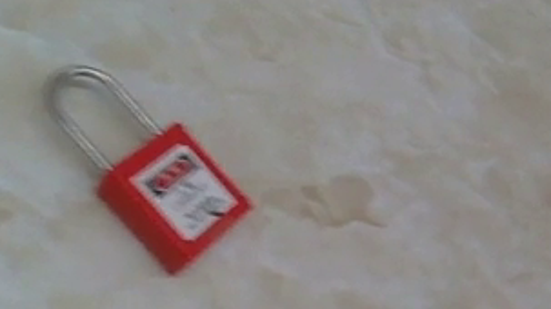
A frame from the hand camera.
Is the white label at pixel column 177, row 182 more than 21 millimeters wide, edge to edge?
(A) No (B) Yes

B

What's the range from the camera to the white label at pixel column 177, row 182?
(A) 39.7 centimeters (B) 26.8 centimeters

B

